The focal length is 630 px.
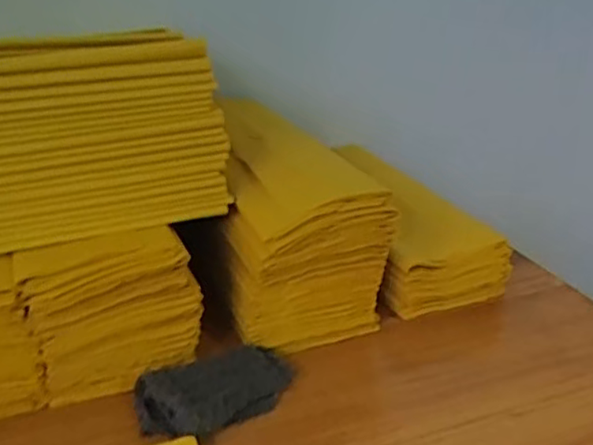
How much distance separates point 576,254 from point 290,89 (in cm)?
85.8

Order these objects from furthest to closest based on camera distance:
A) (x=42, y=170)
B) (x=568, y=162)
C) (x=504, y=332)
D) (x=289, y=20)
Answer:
(x=568, y=162), (x=504, y=332), (x=289, y=20), (x=42, y=170)

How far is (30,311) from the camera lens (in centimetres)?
45.4

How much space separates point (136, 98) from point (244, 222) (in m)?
0.135

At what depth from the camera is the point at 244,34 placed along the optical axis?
1.974 ft

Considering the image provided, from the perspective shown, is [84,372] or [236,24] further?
[236,24]

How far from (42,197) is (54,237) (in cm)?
3.3

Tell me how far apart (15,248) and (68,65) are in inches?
5.68

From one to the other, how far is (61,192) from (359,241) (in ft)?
0.786

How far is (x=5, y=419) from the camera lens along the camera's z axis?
18.78 inches

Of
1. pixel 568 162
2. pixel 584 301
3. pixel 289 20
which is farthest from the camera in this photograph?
pixel 568 162

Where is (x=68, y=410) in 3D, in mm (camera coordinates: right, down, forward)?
(-177, 146, 487)

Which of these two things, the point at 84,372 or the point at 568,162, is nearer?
the point at 84,372

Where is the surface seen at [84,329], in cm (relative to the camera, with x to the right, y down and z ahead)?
(-16.1, 8.1, 47.8)

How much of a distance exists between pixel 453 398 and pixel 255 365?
160mm

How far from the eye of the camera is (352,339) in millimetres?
568

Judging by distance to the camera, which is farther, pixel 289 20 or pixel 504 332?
pixel 504 332

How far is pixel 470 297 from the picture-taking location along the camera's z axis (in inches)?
24.02

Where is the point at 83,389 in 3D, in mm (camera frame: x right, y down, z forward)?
(-168, 132, 497)

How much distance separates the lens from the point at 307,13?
19.02 inches

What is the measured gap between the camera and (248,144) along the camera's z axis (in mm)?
624

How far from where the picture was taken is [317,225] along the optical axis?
0.498 metres

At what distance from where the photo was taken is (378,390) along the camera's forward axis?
1.677ft
